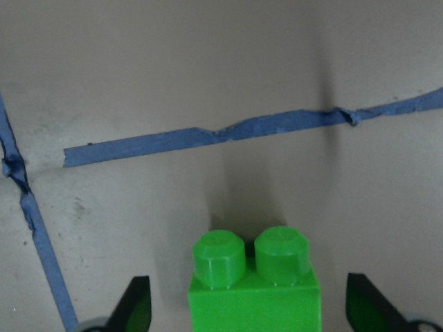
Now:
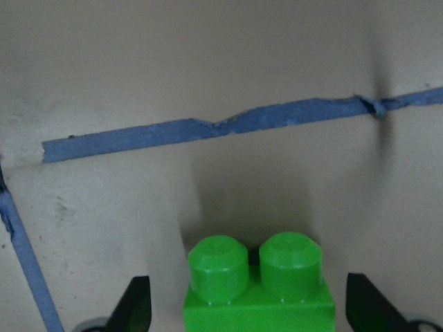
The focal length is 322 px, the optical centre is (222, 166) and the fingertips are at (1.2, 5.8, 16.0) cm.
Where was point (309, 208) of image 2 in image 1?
[297, 206]
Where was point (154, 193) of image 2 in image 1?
[161, 193]
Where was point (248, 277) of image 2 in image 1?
[245, 265]
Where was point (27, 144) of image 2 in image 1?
[50, 151]
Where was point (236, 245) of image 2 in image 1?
[234, 237]
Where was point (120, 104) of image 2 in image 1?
[132, 115]
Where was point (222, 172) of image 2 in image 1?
[221, 174]
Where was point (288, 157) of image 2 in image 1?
[279, 160]
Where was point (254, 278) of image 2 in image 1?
[250, 267]
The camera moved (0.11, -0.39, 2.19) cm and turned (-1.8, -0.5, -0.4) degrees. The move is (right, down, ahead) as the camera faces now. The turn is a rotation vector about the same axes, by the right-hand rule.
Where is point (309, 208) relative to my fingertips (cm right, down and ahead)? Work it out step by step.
In image 1: (297, 206)
Lens distortion: small
Corrected for the turn = (297, 206) rotated by (1.8, 0.5, 0.4) degrees = (299, 196)
Shift in y = 196 − 208 = -12 px
Pixels from centre = 196 − 166 = 30 px
Depth = (focal length × move down − pixels from centre × move ahead) / shift = (322 × (-0.39) − 30 × 2.19) / (-12) = (-125.58 − 65.7) / (-12) = -191.28 / (-12) = 15.9 cm
Right of the camera = (x − centre x) × depth / focal length = (309 − 222) × 15.9 / 322 = 4.3 cm
Down from the camera = (y − centre y) × depth / focal length = (208 − 166) × 15.9 / 322 = 2.1 cm
From the fingertips = (right, down, depth) − fingertips = (4.3, 2.1, 15.9) − (1.2, 5.8, 16.0) = (3.1, -3.7, -0.1) cm
Between the fingers? no
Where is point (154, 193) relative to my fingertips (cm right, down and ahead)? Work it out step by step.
In image 1: (161, 193)
Lens distortion: small
Corrected for the turn = (161, 193) rotated by (1.8, 0.5, 0.4) degrees = (164, 182)
Shift in y = 182 − 193 = -11 px
Pixels from centre = 182 − 166 = 16 px
Depth = (focal length × move down − pixels from centre × move ahead) / shift = (322 × (-0.39) − 16 × 2.19) / (-11) = (-125.58 − 35.04) / (-11) = -160.62 / (-11) = 14.6 cm
Right of the camera = (x − centre x) × depth / focal length = (154 − 222) × 14.6 / 322 = -3.1 cm
Down from the camera = (y − centre y) × depth / focal length = (193 − 166) × 14.6 / 322 = 1.2 cm
From the fingertips = (right, down, depth) − fingertips = (-3.1, 1.2, 14.6) − (1.2, 5.8, 16.0) = (-4.3, -4.6, -1.4) cm
Between the fingers? no
